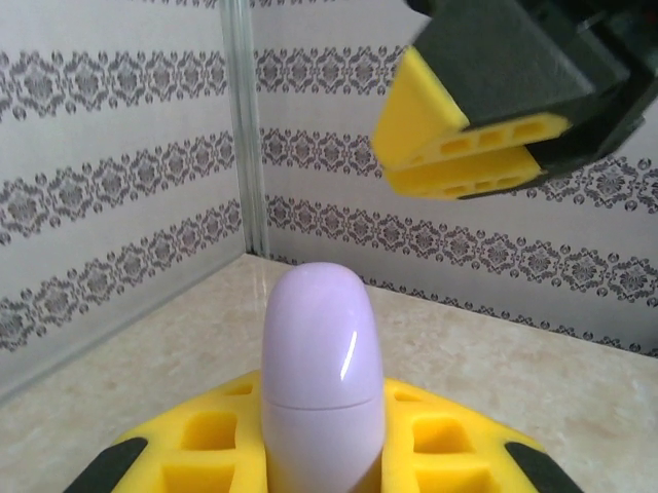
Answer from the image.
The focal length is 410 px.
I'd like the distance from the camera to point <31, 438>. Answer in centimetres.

42.5

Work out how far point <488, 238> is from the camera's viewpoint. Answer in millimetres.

633

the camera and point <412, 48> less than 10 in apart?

yes

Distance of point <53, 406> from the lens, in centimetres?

46.4

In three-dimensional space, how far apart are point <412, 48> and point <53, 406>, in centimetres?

53.7

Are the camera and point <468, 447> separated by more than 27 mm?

yes

